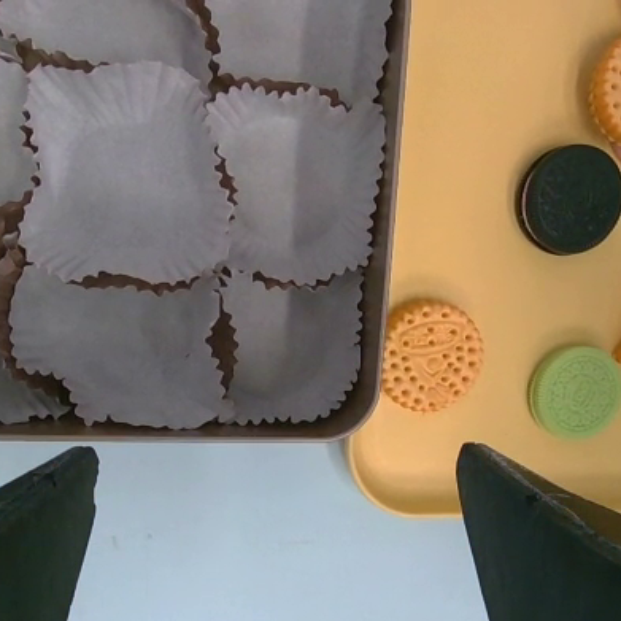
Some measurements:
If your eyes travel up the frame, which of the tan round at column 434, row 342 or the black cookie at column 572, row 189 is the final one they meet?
The black cookie.

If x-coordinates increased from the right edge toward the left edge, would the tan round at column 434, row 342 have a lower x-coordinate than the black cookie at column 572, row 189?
No.

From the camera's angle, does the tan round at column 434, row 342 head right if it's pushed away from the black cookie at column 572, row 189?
No.

